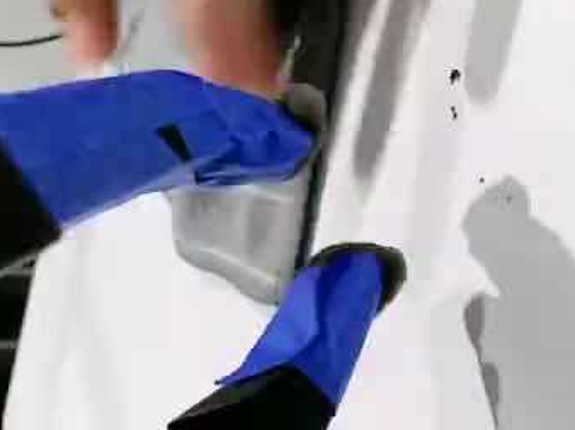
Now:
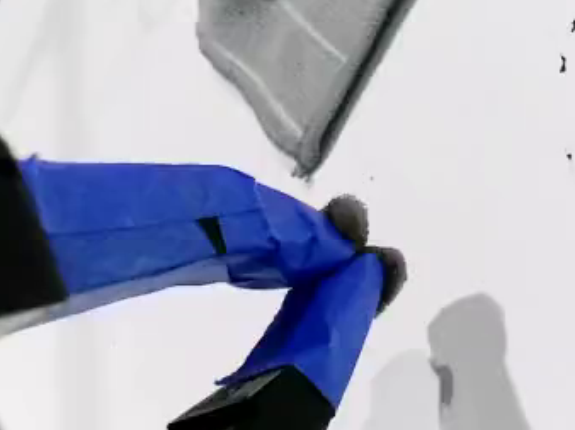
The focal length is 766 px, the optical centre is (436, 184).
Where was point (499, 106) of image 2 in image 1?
[418, 174]
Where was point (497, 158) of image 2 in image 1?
[430, 217]
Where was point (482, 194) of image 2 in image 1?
[428, 253]
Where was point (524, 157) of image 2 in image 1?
[449, 203]
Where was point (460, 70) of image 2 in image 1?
[381, 163]
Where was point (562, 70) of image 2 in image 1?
[453, 119]
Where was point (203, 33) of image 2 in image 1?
[180, 242]
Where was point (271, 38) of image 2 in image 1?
[233, 217]
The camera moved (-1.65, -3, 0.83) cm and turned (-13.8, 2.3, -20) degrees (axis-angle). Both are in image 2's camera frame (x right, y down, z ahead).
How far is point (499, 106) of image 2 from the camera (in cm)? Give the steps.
In image 1: (418, 174)
Lens distortion: small
Without the rotation = (418, 174) rotated by (13.8, -2.3, 20) degrees = (424, -22)
Disparity in y = -22 − 106 = -128 px
Pixels from centre = -22 − 184 = -206 px
Depth = (focal length × move down − pixels from centre × move ahead) / disparity = (766 × (-3) − (-206) × 0.83) / (-128) = (-2298 − (-170.98)) / (-128) = -2127.02 / (-128) = 16.6 cm
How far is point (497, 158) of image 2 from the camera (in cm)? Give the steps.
In image 1: (430, 217)
Lens distortion: small
Without the rotation = (430, 217) rotated by (13.8, -2.3, 20) degrees = (421, 25)
Disparity in y = 25 − 158 = -133 px
Pixels from centre = 25 − 184 = -159 px
Depth = (focal length × move down − pixels from centre × move ahead) / disparity = (766 × (-3) − (-159) × 0.83) / (-133) = (-2298 − (-131.97)) / (-133) = -2166.03 / (-133) = 16.3 cm
